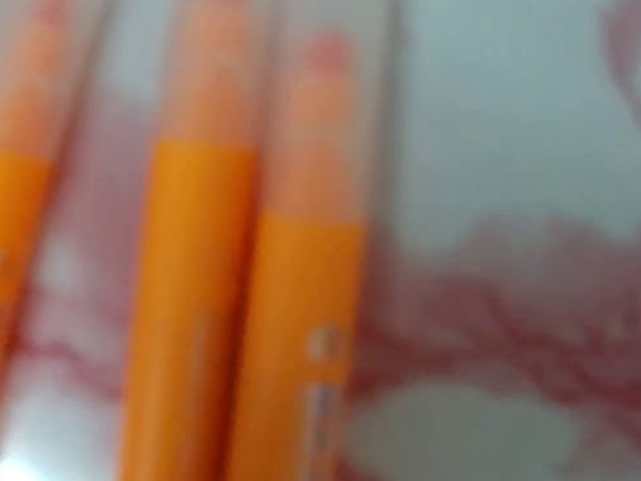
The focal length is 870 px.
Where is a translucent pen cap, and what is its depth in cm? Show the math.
Pixel: (225, 5)
Edge pixels: (175, 8), (272, 22)
Size in the image = sqrt((272 - 175)^2 + (22 - 8)^2) = 98 px
Real size: about 1.5 cm
Distance = focal length * real size / size in the image = 870 * 1.5 / 98 = 13.3 cm
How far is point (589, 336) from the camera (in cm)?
11.9
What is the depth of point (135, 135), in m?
0.133
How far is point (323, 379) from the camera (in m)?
0.115
